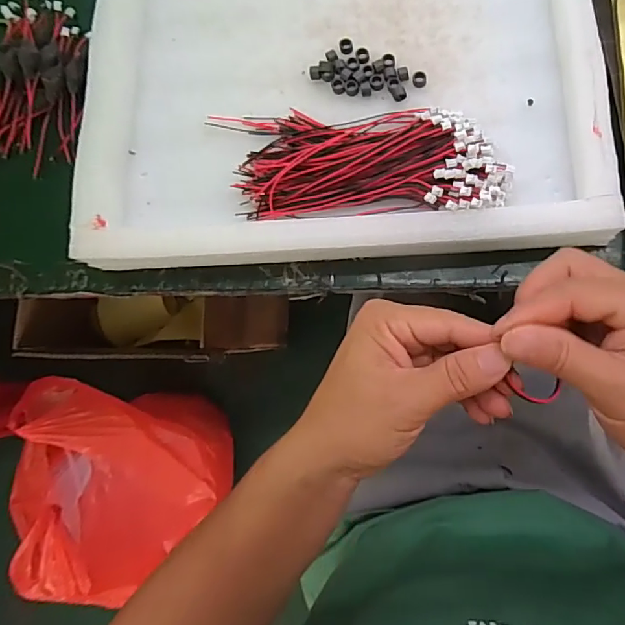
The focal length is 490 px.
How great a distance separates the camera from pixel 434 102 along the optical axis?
12.82 inches

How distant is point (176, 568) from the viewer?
31.1cm

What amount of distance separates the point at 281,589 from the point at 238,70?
1.091 feet

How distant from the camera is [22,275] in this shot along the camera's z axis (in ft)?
1.306

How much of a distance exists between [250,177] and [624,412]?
26.3 cm

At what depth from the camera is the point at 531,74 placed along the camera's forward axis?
30.9cm

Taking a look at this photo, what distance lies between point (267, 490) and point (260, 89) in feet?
0.875

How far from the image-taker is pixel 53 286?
0.395 metres

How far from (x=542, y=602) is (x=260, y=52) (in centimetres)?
41.5

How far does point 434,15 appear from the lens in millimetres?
333

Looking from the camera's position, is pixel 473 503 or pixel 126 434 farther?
pixel 126 434

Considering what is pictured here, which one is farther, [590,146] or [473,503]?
[473,503]

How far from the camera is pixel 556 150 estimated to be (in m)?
0.300

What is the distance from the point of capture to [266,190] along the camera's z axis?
329mm

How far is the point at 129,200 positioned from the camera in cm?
36.2

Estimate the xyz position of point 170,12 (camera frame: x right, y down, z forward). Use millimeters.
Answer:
(-107, -234, 372)

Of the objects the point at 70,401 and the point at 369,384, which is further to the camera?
the point at 70,401

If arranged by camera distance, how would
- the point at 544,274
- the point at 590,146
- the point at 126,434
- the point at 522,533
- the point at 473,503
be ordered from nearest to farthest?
the point at 544,274, the point at 590,146, the point at 522,533, the point at 473,503, the point at 126,434

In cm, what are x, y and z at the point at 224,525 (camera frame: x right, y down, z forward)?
(-4.0, 10.6, 29.0)

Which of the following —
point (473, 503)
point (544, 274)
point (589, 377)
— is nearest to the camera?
point (589, 377)

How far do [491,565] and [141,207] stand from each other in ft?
1.108

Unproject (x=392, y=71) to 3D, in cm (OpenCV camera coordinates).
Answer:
(5.8, -17.6, 32.8)

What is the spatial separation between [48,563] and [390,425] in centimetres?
77.1
